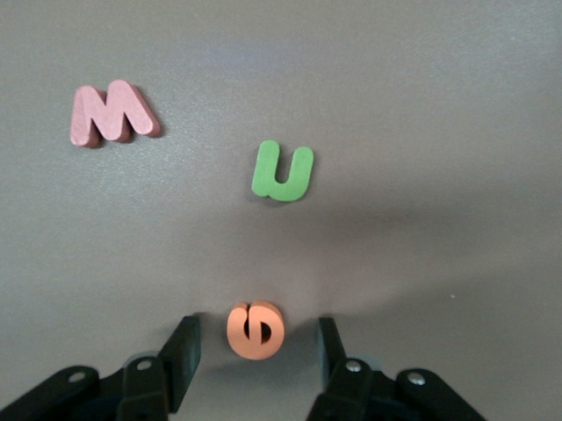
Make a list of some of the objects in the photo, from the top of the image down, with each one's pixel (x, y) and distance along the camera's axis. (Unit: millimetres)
1. pink foam letter: [96, 112], 141 mm
2. green foam letter: [264, 183], 144 mm
3. orange foam letter: [255, 331], 151 mm

